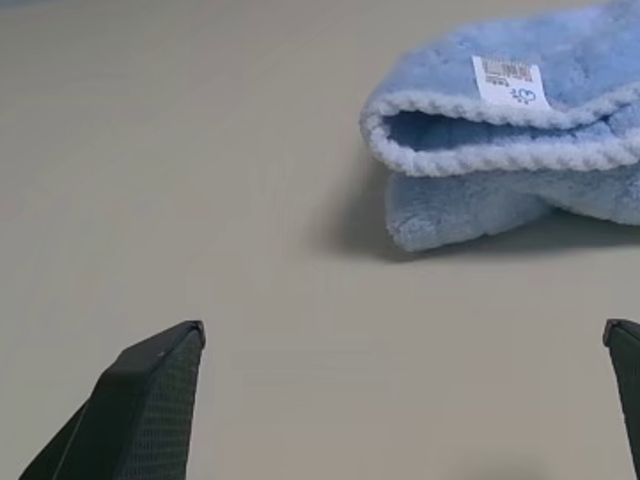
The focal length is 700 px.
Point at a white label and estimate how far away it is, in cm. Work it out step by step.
Position in the image: (511, 84)
Endpoints: (476, 79), (541, 88)
Apparent span = √((541 - 476)² + (88 - 79)²) = 66 px
Actual span ≈ 2.0 cm
Distance from the camera = focal length × actual span / apparent span = 700 × 2.0 / 66 = 21.2 cm
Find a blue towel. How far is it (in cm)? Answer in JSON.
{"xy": [601, 110], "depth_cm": 19.8}
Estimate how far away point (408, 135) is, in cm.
21.0
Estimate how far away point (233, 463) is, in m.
0.17
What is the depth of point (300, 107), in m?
0.36
